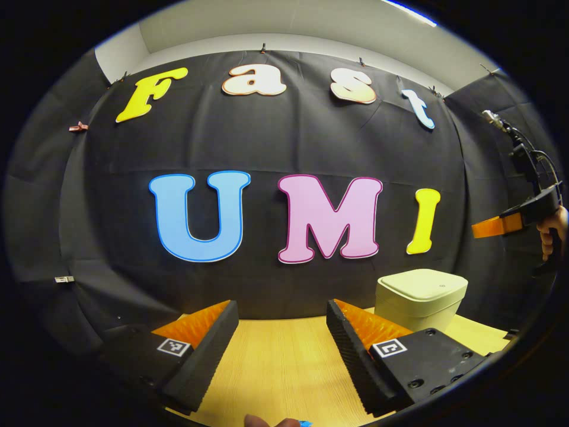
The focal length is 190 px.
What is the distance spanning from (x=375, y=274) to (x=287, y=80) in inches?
36.11

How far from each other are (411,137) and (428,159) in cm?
13.6

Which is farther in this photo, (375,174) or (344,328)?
(375,174)

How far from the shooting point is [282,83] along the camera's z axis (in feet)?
1.893

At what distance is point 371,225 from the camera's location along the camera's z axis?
2.001 ft

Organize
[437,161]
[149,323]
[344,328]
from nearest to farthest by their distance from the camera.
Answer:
[344,328] → [149,323] → [437,161]

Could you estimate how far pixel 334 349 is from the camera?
42.8cm

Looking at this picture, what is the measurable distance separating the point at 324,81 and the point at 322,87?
5.1cm

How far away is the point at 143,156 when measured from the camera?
51.3 centimetres

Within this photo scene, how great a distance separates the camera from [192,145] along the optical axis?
0.537 metres

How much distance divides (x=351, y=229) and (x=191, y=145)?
2.034ft

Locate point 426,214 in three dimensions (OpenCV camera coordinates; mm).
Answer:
(601, 1, 640)

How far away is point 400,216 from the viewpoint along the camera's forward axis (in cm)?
62.4

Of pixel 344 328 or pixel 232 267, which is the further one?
pixel 232 267

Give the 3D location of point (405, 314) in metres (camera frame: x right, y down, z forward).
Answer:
(0.261, 0.243, 0.290)

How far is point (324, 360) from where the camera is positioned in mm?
379

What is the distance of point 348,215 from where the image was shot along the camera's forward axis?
603 millimetres

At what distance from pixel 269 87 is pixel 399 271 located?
3.121 ft

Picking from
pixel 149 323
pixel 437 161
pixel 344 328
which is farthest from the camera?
pixel 437 161

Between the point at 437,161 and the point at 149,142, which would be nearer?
the point at 149,142

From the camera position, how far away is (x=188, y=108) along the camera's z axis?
0.533 metres

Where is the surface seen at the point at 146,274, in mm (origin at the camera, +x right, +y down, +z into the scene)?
(-509, 249, 528)

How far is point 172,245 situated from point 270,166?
0.429 m
